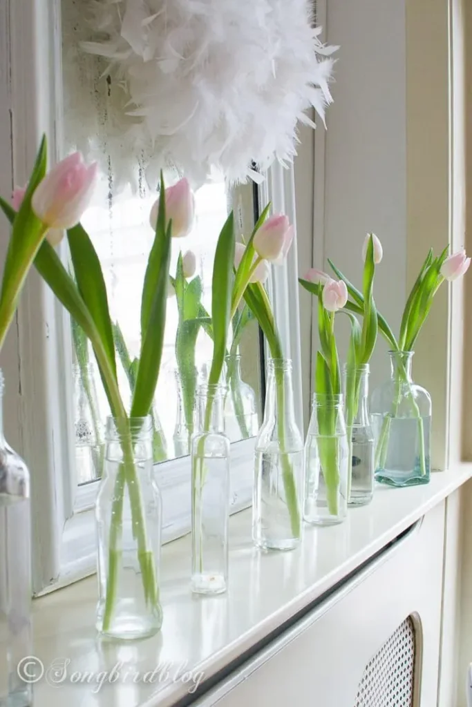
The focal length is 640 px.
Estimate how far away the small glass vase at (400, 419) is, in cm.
101.9
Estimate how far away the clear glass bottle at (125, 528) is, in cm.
49.3
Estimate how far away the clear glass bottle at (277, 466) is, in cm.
71.5
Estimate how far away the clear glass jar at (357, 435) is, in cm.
89.1
